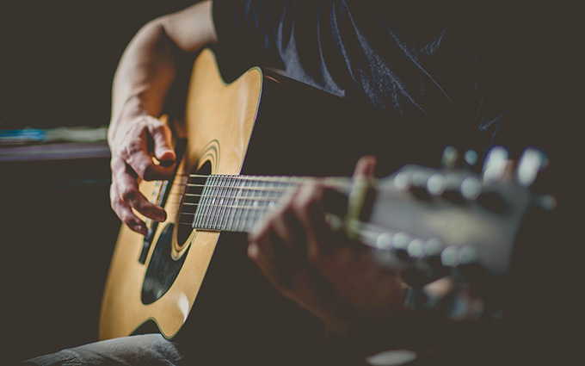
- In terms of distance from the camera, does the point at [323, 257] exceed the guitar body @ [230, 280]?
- Nope
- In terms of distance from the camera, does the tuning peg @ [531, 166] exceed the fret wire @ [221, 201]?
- Nope
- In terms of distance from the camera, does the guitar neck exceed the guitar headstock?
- Yep
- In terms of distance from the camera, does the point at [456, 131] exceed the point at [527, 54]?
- Yep
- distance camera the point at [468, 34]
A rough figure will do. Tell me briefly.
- From the lens, the point at [468, 34] is about 49 cm away.
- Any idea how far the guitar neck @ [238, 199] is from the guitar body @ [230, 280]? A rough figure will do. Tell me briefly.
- The estimated distance from the guitar body @ [230, 280] to the guitar neck @ [238, 199] is 11 cm.
